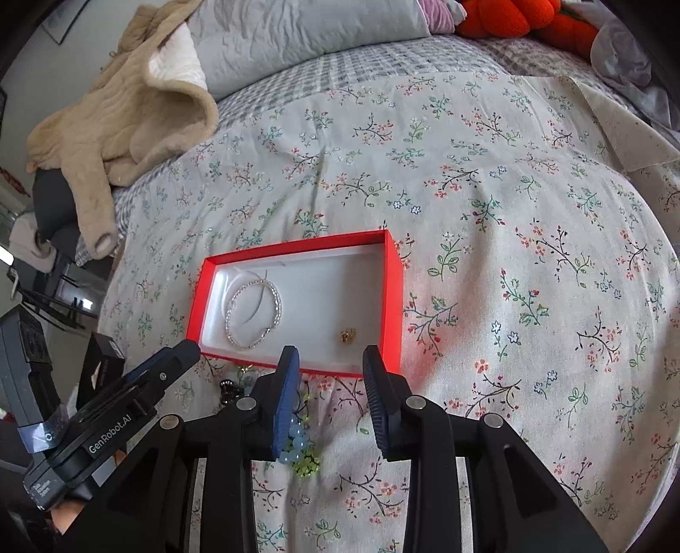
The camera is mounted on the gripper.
**Please give distance of the point at 206,450 from the point at 389,411. Give it in millimetres. Number only.**
59

**If I'm looking through this camera, how far away is the point at 250,289 (millimetres)? Number only.**
228

**Find the distance between the point at 349,326 and the camera. Give it in millimetres. Number only.**
171

